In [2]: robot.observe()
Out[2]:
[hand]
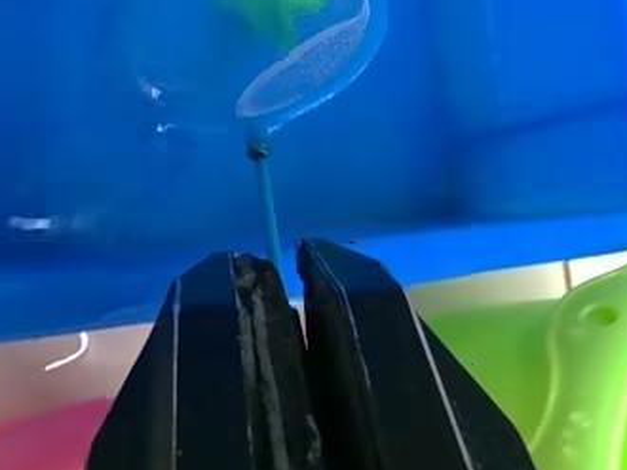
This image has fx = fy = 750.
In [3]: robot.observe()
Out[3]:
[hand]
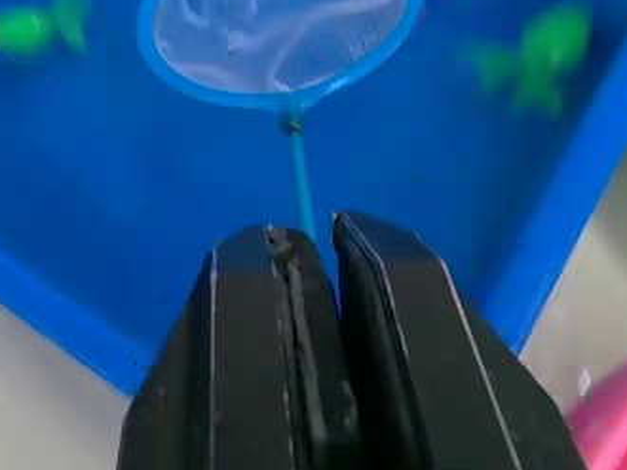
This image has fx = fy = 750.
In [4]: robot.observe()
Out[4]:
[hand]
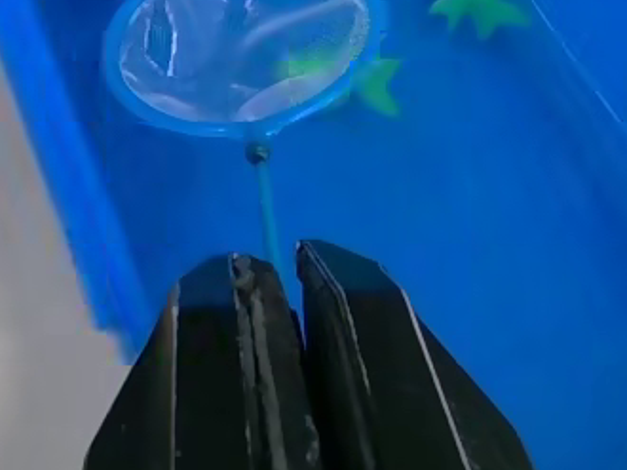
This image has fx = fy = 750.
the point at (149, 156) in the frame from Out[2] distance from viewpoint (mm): 188
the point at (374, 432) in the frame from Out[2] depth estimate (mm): 62
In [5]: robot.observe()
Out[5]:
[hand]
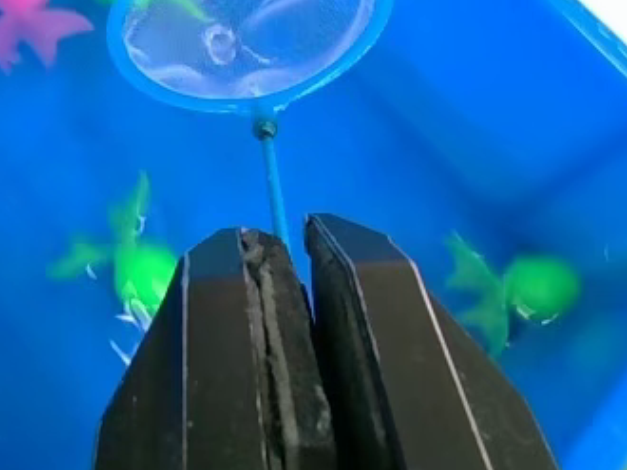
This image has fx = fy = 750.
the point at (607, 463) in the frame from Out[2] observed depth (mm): 158
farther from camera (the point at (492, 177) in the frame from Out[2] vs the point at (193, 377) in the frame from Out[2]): point at (492, 177) in the frame from Out[2]
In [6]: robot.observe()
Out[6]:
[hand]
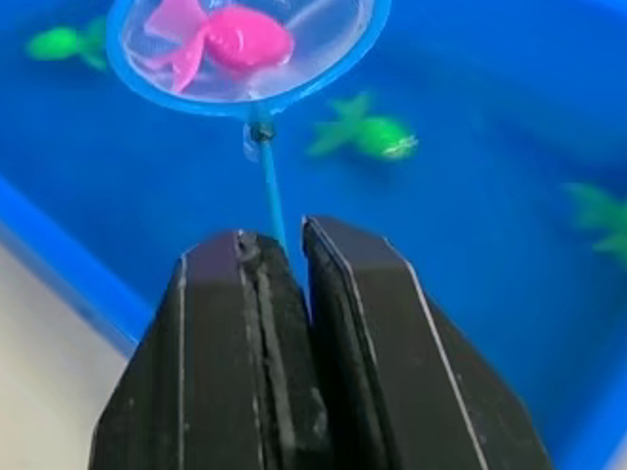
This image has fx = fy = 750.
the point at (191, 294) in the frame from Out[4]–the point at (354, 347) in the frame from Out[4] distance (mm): 19
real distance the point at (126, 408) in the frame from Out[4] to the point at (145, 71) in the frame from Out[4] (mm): 129
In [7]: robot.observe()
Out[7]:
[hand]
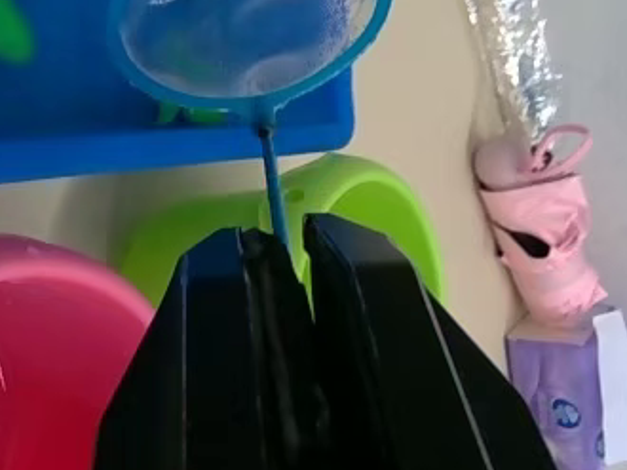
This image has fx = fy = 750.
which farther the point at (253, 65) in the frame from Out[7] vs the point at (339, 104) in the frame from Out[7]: point at (339, 104) in the frame from Out[7]
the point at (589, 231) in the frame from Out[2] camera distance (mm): 207
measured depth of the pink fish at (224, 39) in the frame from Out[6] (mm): 194
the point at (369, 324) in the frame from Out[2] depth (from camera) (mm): 72
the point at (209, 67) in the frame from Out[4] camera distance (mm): 187
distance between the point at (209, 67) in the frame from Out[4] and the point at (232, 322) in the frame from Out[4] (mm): 126
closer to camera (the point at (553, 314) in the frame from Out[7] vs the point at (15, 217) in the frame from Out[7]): point at (15, 217) in the frame from Out[7]
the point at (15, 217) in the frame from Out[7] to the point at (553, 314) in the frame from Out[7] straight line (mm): 464
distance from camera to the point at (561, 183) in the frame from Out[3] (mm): 167
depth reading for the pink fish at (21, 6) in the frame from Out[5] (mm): 202
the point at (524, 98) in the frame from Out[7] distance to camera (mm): 566
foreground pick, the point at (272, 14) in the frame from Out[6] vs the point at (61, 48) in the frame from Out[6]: point at (272, 14) in the frame from Out[6]
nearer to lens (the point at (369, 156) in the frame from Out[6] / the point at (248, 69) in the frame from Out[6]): point at (248, 69) in the frame from Out[6]
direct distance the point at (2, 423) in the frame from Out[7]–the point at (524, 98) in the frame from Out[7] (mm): 462
